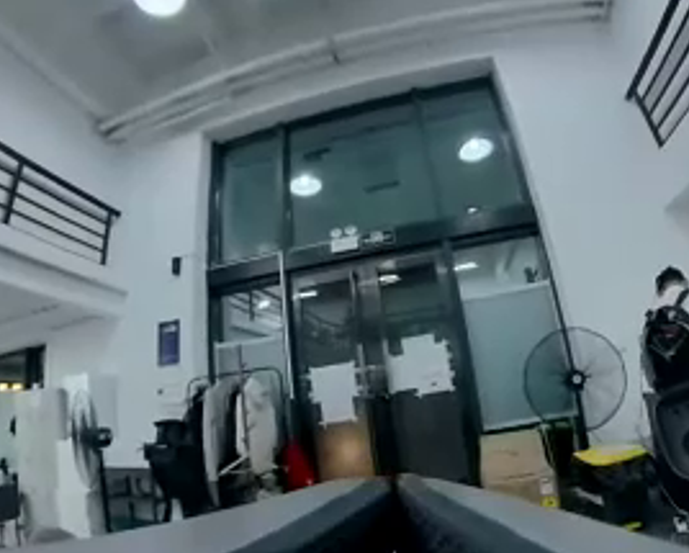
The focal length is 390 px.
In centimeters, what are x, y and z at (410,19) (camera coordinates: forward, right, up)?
(426.8, 72.6, 315.2)

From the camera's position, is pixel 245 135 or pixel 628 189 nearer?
pixel 628 189

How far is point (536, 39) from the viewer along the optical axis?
429.0 centimetres

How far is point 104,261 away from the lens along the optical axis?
5062 mm

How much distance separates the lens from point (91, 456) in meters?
3.443

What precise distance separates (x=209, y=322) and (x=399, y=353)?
2363 mm

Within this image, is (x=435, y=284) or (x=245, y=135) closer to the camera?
(x=435, y=284)

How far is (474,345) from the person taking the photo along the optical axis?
3.799m

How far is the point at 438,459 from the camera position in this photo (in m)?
3.571

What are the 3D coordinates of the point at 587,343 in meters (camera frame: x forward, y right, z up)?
(3.131, 2.208, -0.608)

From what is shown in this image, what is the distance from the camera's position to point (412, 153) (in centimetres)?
474.0

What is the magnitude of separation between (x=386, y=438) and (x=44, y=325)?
5065mm

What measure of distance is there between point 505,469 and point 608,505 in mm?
840

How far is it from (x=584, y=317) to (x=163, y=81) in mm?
6471

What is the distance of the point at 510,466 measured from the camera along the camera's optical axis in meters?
2.735

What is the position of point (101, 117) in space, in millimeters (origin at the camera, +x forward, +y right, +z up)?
(5395, -3737, 2418)

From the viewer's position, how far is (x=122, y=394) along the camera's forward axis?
4.474m

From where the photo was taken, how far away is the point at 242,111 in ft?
17.063

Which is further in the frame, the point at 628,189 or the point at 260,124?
the point at 260,124

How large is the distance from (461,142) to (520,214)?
1.254 m

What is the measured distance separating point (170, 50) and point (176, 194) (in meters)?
2.152
